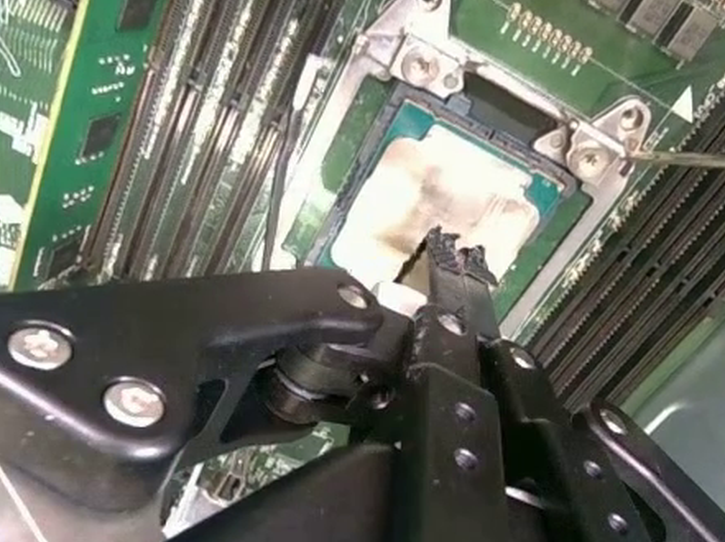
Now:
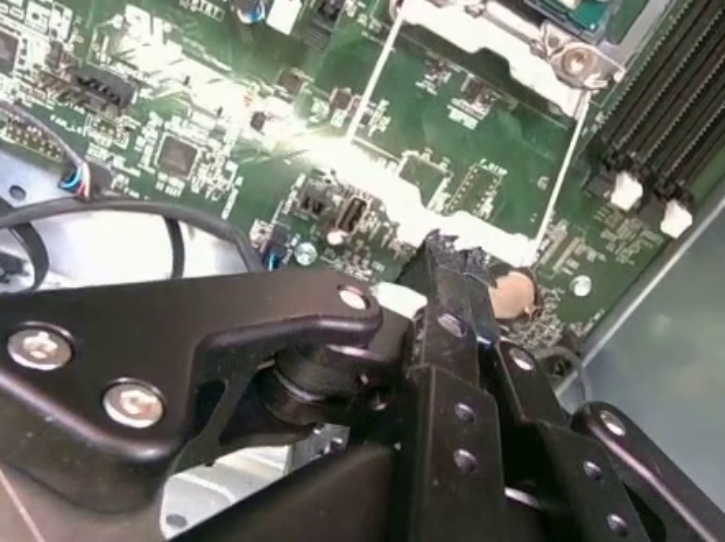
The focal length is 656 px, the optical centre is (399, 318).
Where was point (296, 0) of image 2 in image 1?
hidden
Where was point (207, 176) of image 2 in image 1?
hidden
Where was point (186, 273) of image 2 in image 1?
hidden
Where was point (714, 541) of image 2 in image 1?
on the gripper
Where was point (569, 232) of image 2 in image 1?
hidden
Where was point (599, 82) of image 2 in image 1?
hidden
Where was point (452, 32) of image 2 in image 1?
hidden
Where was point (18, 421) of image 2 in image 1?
on the gripper
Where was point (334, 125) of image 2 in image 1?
hidden
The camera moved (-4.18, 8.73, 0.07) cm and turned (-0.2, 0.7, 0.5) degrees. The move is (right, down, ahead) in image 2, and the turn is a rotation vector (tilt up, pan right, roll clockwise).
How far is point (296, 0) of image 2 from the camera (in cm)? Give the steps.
Same point in image 1: hidden, so can't triangulate
Depth by eye ≈ 17.1 cm
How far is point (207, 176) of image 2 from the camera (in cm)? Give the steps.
Same point in image 1: hidden, so can't triangulate
Depth by eye ≈ 21.6 cm
